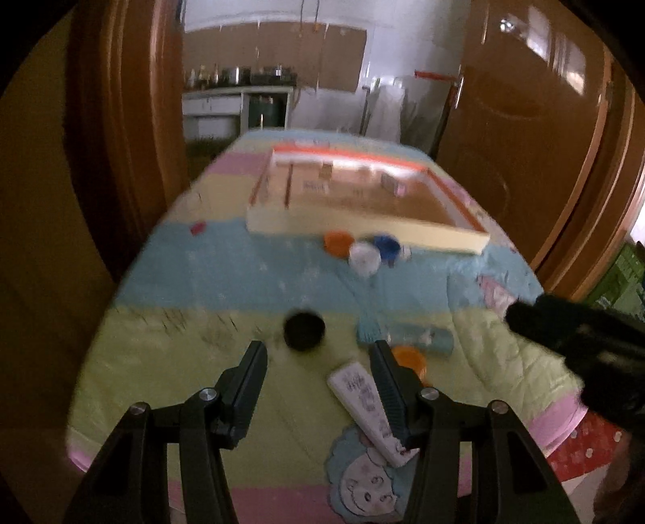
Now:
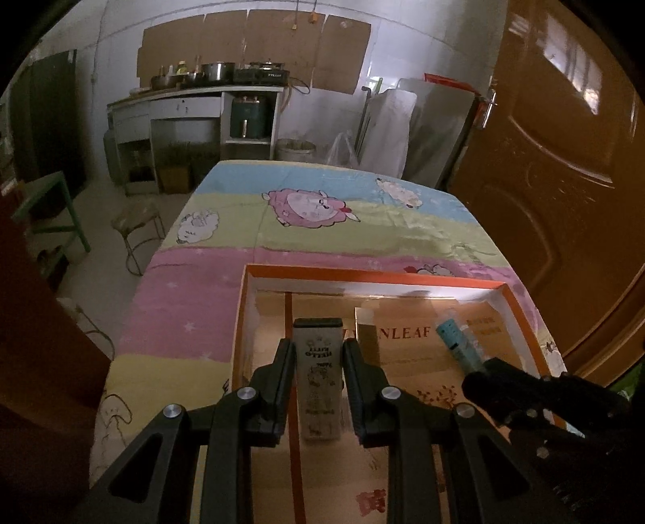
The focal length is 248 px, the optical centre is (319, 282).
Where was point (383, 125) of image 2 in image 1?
[378, 115]
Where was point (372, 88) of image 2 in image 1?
[371, 87]
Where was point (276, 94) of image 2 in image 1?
[287, 94]
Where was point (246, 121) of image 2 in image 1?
[262, 118]
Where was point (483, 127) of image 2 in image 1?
[456, 107]
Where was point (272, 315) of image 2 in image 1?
[284, 168]
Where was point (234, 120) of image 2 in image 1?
[251, 117]
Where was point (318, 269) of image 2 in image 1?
[307, 149]
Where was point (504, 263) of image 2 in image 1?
[449, 178]
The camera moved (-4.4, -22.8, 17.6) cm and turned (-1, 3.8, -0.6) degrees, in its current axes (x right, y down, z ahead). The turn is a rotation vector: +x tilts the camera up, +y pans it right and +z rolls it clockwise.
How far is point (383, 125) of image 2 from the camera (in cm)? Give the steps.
In image 1: (378, 115)
Lens distortion: too large to triangulate
Depth by eye ≈ 109.3 cm
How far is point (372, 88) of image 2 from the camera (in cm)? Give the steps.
In image 1: (371, 87)
Lens distortion: too large to triangulate
Depth by eye ≈ 144.1 cm
